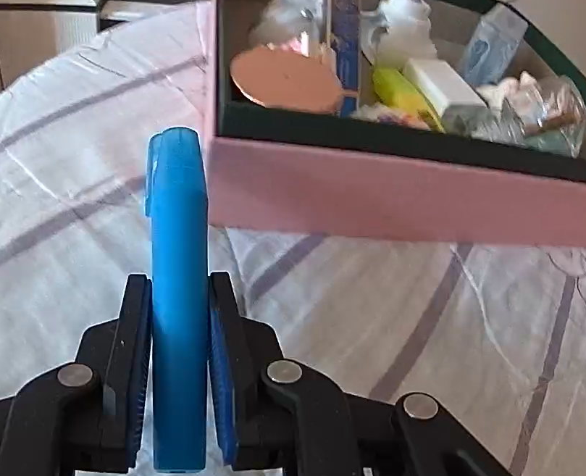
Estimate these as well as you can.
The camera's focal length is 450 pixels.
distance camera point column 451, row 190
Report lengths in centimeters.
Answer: 18.0cm
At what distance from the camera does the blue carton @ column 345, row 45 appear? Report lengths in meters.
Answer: 0.223m
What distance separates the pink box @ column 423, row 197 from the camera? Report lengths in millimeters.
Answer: 181mm
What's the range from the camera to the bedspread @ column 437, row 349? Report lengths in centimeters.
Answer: 16.8cm
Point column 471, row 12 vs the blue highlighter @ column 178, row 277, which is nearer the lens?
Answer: the blue highlighter @ column 178, row 277
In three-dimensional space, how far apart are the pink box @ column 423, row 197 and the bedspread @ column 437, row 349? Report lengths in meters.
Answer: 0.061m
